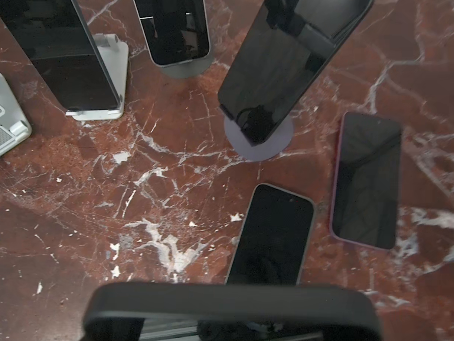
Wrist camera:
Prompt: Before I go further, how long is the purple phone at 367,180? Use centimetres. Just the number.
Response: 14.7

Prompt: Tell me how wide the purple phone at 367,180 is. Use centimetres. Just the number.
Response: 7.3

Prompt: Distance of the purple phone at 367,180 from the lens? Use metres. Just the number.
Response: 0.290

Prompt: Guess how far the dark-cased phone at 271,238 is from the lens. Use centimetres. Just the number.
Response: 27.3

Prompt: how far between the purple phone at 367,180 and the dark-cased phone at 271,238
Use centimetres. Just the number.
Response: 12.9

